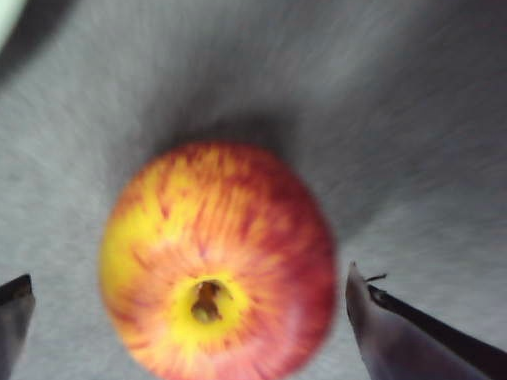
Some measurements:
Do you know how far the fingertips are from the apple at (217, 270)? 0.024 m
